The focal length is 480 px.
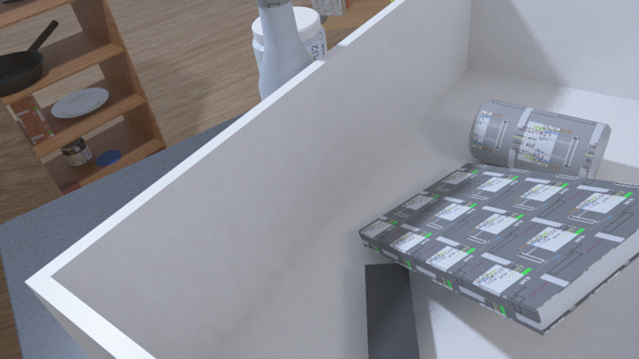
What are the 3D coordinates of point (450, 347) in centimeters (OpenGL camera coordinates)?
(10.2, -13.2, -37.6)

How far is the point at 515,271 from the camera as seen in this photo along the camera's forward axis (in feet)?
1.018

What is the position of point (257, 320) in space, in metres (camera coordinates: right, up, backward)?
(-0.054, -0.122, -0.418)

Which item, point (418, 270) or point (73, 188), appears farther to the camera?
point (73, 188)

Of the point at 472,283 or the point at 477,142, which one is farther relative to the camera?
the point at 477,142

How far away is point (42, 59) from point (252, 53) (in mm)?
1417

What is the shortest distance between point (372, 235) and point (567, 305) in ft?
0.604

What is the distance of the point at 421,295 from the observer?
1.365 feet

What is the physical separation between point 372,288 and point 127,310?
0.631ft

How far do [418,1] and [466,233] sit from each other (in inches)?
10.56

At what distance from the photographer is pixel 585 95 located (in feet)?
1.994

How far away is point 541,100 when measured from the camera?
612 mm

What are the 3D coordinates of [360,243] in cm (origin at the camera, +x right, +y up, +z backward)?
(4.0, -6.2, -47.0)

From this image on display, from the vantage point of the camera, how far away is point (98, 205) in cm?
57.2

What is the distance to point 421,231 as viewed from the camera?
0.410 meters

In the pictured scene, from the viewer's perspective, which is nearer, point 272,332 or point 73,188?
point 272,332

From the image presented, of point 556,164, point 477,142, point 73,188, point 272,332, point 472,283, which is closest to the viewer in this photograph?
point 472,283

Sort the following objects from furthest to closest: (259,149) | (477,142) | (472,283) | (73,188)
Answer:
(73,188) > (477,142) > (259,149) > (472,283)

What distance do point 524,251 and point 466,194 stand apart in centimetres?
11.9

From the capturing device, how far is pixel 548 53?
0.615 metres

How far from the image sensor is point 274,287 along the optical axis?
44.3 centimetres

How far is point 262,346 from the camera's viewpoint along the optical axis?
39.8cm

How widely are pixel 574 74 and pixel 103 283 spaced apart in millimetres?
590
